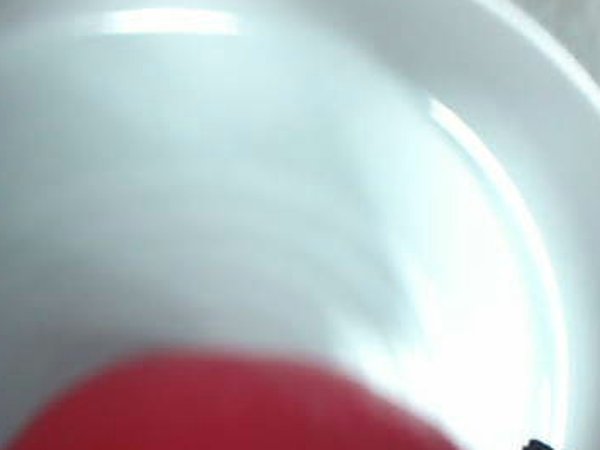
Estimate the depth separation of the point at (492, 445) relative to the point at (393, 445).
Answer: Approximately 34 millimetres.
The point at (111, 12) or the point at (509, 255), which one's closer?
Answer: It looks like the point at (111, 12) is nearer.
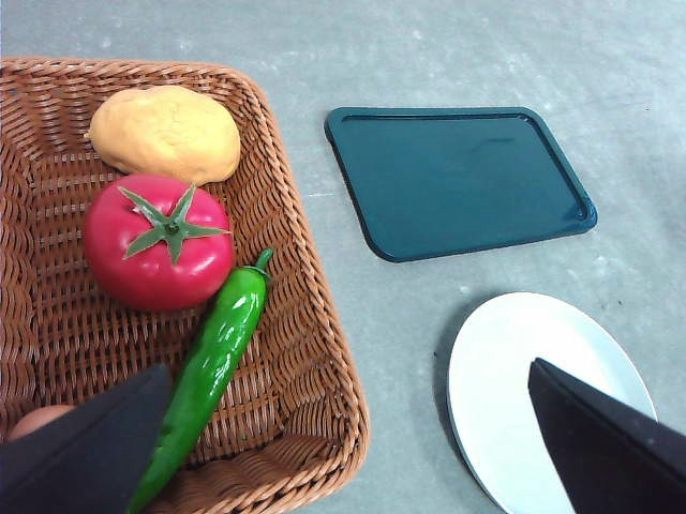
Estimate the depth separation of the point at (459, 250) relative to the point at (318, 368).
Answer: Approximately 146 millimetres.
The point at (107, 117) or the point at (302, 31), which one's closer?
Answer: It looks like the point at (107, 117) is nearer.
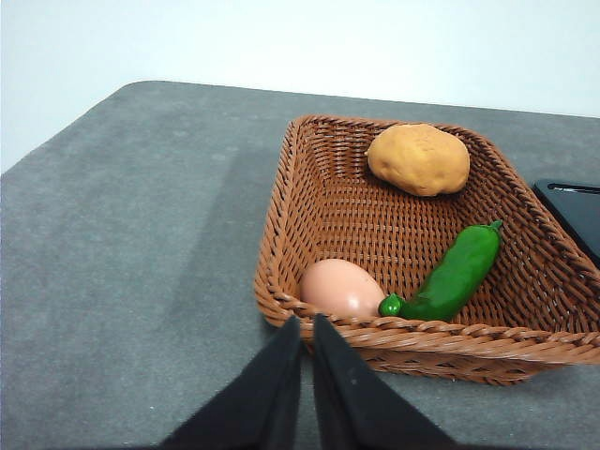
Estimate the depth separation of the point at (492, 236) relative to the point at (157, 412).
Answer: Approximately 87 millimetres.
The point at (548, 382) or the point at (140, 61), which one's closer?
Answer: It looks like the point at (548, 382) is nearer.
